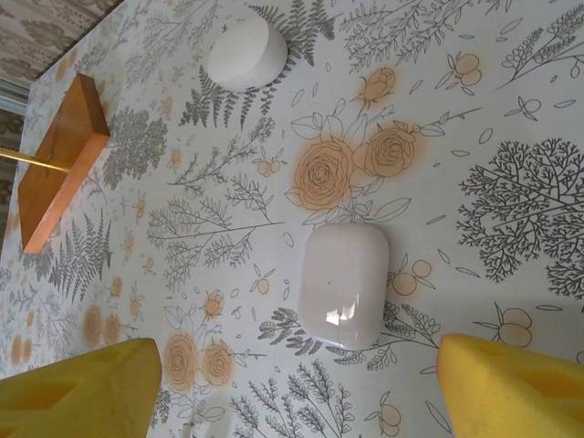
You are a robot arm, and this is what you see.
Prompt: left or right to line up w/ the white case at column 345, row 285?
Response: Going by the photo, right.

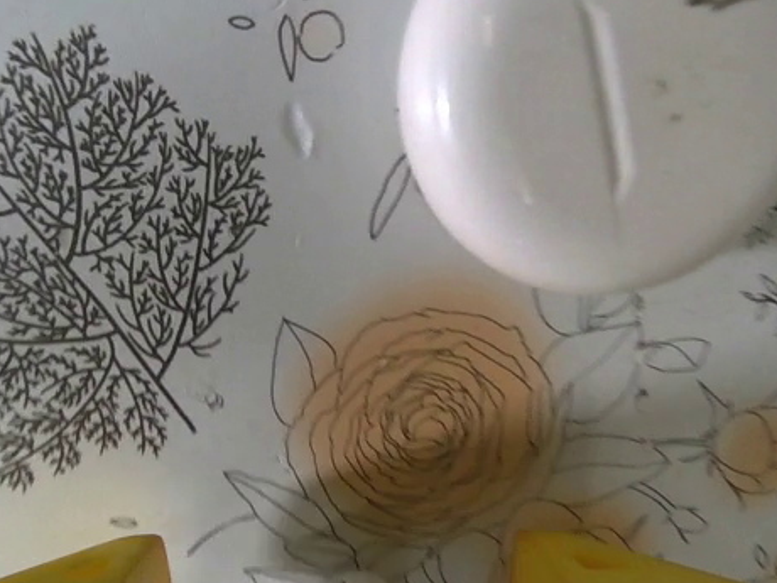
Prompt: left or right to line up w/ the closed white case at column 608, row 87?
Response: Going by the photo, right.

